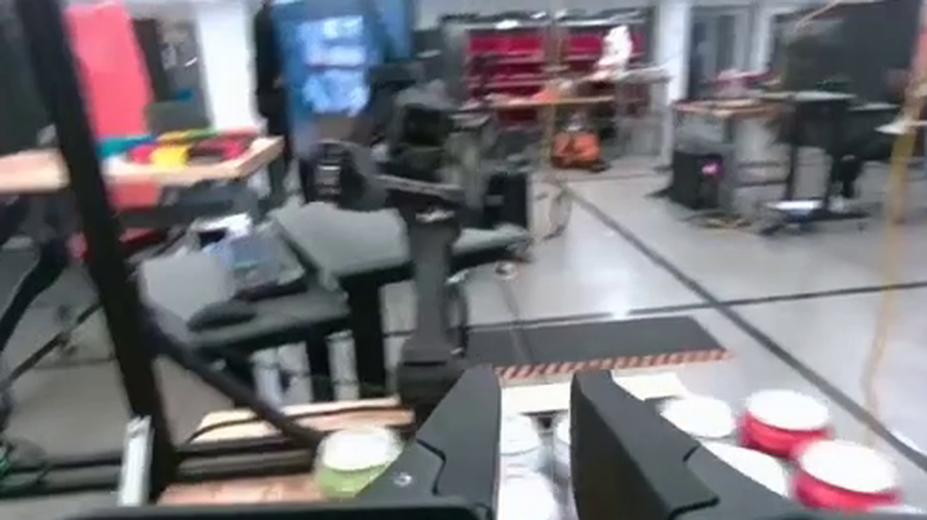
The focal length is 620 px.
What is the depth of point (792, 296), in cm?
346.4
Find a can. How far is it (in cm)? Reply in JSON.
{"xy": [355, 454], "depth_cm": 46.9}
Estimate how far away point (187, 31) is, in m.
3.810
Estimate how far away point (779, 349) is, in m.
2.929
